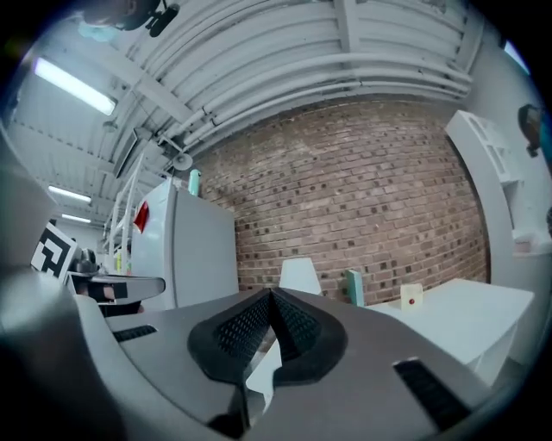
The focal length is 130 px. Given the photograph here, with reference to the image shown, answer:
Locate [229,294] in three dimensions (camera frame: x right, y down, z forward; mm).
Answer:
(-283, 447, 722)

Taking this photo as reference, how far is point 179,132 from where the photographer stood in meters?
0.99

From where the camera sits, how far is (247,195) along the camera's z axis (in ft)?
3.26

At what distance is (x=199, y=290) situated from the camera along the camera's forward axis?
53.2 cm

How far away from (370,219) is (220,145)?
155.3 centimetres

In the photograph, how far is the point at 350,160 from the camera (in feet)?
2.53

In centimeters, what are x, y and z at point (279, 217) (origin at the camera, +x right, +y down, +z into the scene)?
(3.0, -3.4, 87.4)

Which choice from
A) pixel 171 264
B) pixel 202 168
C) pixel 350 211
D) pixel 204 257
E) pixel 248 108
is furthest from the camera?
pixel 202 168

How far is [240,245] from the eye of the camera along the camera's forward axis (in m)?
0.94

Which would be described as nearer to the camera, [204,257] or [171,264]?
[171,264]

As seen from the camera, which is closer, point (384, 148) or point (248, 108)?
point (384, 148)

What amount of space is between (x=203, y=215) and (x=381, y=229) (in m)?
1.02

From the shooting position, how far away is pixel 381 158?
0.70 metres

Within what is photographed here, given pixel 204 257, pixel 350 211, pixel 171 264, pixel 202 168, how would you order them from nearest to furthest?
pixel 171 264 → pixel 204 257 → pixel 350 211 → pixel 202 168

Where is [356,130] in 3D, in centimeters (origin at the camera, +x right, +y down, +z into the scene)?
(62.9, -71.5, 78.3)

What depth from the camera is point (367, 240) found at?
26.18 inches

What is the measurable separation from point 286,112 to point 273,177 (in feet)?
2.43

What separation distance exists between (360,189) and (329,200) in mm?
215

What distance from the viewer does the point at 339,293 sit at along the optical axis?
664mm

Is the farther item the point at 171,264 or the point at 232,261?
the point at 232,261

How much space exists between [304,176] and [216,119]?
3.322 ft

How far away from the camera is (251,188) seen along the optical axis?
993 mm

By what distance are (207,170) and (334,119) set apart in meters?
1.30
